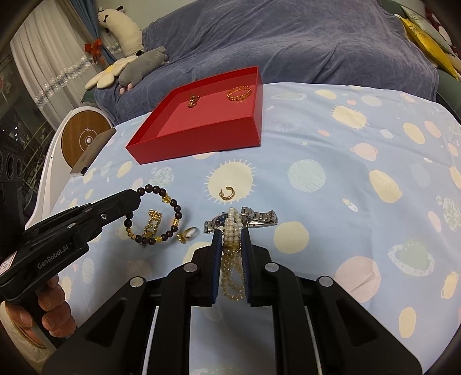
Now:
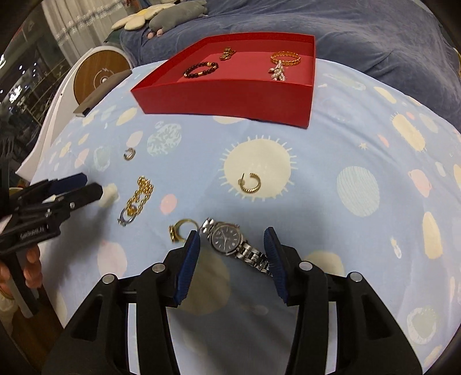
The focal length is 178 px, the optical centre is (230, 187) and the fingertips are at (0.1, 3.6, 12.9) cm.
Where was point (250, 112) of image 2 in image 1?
[218, 146]
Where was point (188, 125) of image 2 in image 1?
[175, 166]
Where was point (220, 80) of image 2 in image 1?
[191, 130]
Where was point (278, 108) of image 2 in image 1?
[235, 138]
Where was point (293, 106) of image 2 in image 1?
[247, 133]
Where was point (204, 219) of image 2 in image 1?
[203, 223]
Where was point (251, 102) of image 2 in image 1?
[217, 139]
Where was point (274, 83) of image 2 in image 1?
[230, 121]
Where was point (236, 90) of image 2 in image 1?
[203, 133]
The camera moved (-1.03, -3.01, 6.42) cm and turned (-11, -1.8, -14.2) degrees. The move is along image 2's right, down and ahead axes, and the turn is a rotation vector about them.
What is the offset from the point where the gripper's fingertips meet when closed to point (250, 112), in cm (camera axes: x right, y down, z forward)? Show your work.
Match in image 1: (218, 146)
Lens distortion: too large to triangulate
Estimated depth ≈ 17.4 cm
Right of the camera ≈ 2.1 cm
Down from the camera ≈ -7.8 cm
From the fingertips = (right, down, depth) - fingertips = (2.1, -7.8, 17.4) - (0.1, 3.6, 12.9) = (2.0, -11.4, 4.5) cm
Would closing now pinch that exact spot? no
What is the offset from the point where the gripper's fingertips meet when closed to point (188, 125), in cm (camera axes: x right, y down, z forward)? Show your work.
Match in image 1: (175, 166)
Lens distortion: small
Corrected for the turn = (175, 166) rotated by (11, 1.8, 14.2) degrees = (190, 118)
Disparity in y = 118 - 125 = -7 px, too small to triangulate
Estimated depth ≈ 20.0 cm
Right of the camera ≈ -5.1 cm
Down from the camera ≈ -7.4 cm
From the fingertips = (right, down, depth) - fingertips = (-5.1, -7.4, 20.0) - (0.1, 3.6, 12.9) = (-5.2, -11.0, 7.1) cm
Would closing now pinch that exact spot? no
